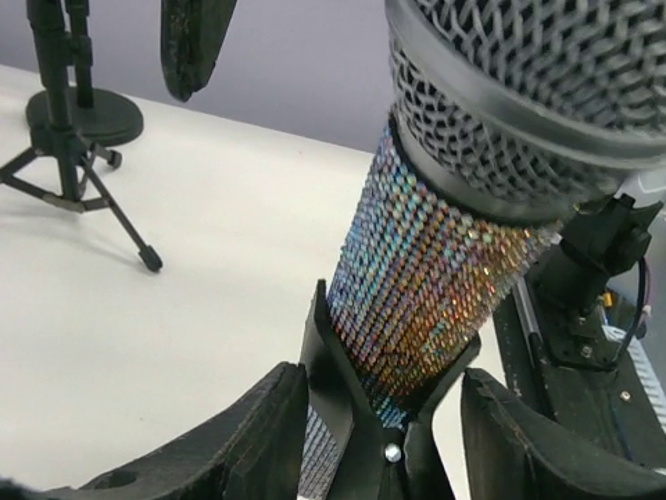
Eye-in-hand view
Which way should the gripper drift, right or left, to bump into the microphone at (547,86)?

right

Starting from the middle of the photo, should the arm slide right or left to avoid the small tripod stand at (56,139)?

right

